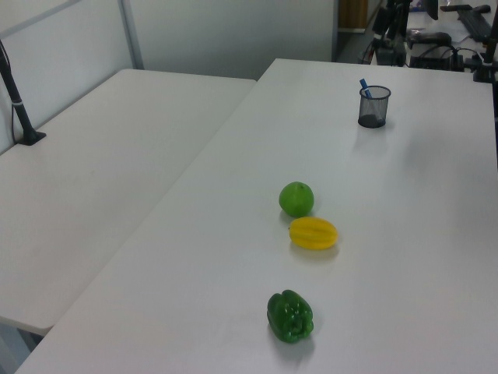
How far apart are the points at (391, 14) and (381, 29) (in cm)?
4.6
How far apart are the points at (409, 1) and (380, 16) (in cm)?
7.8
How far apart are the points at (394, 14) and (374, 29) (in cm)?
6.2
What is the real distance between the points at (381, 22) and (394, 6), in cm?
5.0
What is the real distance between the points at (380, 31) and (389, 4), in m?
0.067
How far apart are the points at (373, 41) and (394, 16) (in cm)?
7.3
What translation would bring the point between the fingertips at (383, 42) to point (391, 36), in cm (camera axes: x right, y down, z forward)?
2.7, -2.4, 2.4
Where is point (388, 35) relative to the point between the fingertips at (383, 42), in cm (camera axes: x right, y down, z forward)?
2.2, -2.7, 2.7
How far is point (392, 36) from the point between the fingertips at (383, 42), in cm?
4.4
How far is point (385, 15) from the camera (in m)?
1.126
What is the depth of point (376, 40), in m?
1.181
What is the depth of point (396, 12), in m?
1.156
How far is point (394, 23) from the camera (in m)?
1.236
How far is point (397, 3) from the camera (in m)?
1.138
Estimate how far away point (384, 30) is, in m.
1.161
